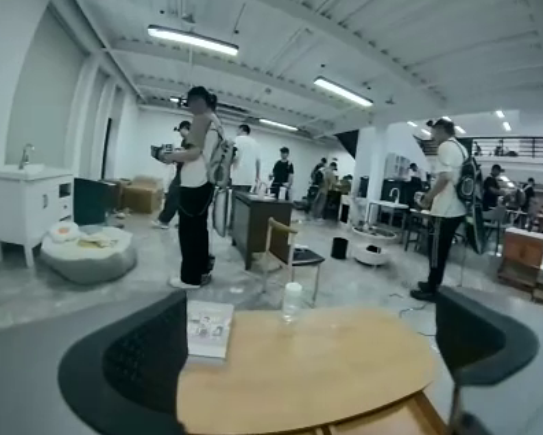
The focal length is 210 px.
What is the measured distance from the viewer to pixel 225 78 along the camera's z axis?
3.81 meters

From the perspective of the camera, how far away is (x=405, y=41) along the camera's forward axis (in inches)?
61.45

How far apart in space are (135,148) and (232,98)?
9.508 ft

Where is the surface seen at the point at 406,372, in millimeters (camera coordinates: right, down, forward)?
(399, 522, 503)

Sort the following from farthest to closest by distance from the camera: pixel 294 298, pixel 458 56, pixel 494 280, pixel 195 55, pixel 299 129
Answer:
pixel 299 129 > pixel 195 55 > pixel 494 280 > pixel 458 56 > pixel 294 298

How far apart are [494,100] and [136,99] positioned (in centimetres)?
771.7

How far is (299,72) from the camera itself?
3.00 m

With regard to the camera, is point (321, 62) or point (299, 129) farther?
point (299, 129)

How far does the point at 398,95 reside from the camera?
2887mm

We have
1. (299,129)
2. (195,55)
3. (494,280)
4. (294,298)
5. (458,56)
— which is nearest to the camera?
(294,298)

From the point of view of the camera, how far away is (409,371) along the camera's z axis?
0.51m

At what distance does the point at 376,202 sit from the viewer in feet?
12.73

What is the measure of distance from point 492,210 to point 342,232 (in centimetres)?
289.6

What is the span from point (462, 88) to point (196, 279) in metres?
4.32

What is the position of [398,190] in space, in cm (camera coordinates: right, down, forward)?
(258.6, -52.9, 369.9)

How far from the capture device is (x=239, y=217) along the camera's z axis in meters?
2.52

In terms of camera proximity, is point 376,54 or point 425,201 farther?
point 376,54

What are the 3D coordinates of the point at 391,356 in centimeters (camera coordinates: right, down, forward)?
(38.9, 50.4, 58.5)

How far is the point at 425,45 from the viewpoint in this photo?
1485 mm

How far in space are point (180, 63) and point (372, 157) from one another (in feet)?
14.93

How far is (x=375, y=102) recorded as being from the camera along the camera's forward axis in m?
3.45

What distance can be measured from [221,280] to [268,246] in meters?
0.61

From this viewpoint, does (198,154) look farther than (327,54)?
No
